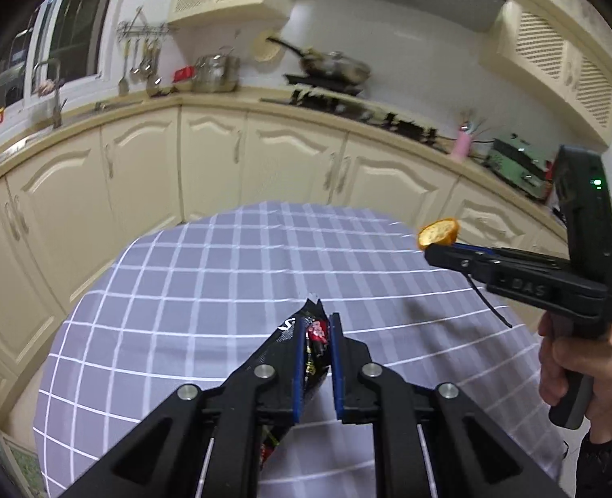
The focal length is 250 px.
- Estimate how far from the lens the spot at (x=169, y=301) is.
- 7.9 inches
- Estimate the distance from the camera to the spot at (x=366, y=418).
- 2.4 inches
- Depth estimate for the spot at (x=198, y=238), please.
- 10.9 inches
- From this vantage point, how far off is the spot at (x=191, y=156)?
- 42.3 inches
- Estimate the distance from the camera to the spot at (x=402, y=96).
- 42.1 inches
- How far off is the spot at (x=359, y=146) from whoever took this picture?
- 31.1 inches
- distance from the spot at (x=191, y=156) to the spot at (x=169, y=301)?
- 43.3 inches
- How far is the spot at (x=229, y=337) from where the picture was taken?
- 7.3 inches
